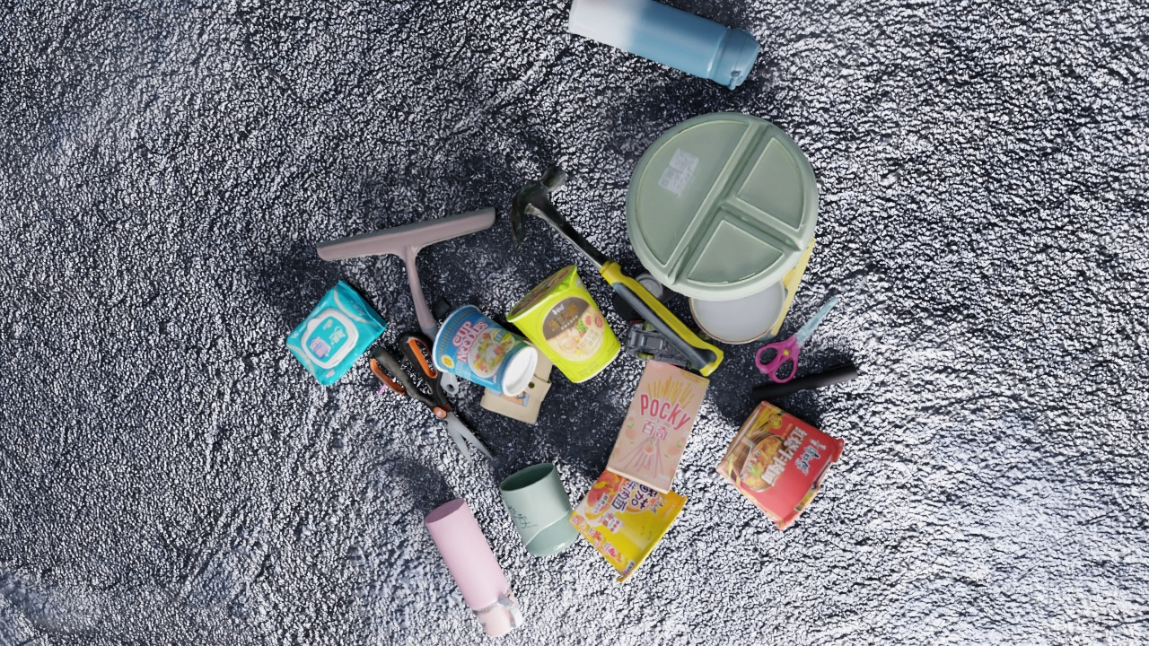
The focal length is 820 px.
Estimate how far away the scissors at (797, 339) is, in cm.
103.7
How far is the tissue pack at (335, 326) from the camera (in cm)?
114.7
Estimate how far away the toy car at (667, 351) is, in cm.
105.6
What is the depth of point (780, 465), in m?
0.975
